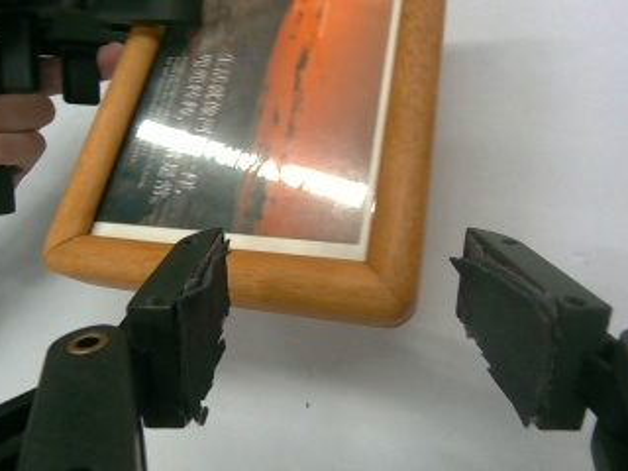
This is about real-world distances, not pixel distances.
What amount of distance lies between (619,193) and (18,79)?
9.17 inches

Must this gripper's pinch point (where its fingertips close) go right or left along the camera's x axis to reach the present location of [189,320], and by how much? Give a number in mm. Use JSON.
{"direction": "left", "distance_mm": 28}

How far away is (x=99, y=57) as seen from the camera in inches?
8.62

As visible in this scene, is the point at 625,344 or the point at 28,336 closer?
the point at 625,344

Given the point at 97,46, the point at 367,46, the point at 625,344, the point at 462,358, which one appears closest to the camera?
the point at 625,344

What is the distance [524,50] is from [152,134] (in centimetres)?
16.7

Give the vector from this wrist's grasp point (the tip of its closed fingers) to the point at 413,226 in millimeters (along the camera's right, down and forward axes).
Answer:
(23, -9, 18)

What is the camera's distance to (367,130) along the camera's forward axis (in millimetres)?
145

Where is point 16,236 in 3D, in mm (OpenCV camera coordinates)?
(-195, 1, 275)

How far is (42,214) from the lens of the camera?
10.88 inches

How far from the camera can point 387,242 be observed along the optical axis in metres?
0.129

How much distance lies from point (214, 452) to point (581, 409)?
12.0cm

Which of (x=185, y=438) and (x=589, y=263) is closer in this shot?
(x=589, y=263)

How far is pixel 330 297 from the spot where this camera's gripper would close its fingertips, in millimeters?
20

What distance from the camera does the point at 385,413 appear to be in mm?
134

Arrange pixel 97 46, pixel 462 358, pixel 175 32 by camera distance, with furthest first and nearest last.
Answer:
pixel 97 46, pixel 175 32, pixel 462 358

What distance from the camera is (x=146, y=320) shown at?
0.068m

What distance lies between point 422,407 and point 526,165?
0.315 feet

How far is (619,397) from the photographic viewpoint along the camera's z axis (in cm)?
6.2

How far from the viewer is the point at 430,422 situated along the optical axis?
0.419 ft

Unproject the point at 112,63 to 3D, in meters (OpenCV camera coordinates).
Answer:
(-0.105, -0.090, 0.220)

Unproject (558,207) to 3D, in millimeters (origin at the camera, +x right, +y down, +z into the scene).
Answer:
(84, -10, 148)

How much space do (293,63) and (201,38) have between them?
4.7 cm

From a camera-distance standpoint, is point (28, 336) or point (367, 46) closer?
point (367, 46)

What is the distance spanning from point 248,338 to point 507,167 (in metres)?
0.120

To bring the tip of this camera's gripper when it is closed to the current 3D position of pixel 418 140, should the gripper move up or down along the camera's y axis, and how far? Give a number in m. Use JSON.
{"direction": "up", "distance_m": 0.037}

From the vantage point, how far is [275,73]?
0.164 meters
